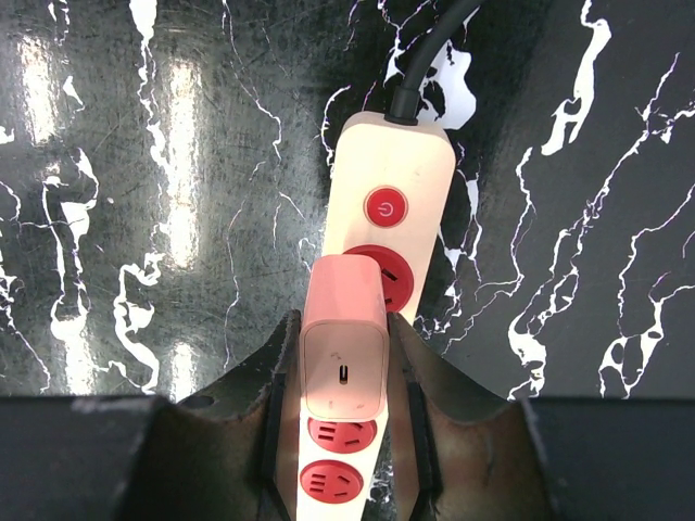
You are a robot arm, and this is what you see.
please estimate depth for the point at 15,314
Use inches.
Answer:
9.6 inches
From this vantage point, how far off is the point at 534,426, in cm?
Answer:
3.2 centimeters
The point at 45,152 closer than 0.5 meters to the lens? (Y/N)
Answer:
Y
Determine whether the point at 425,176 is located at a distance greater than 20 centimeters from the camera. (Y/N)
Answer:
N
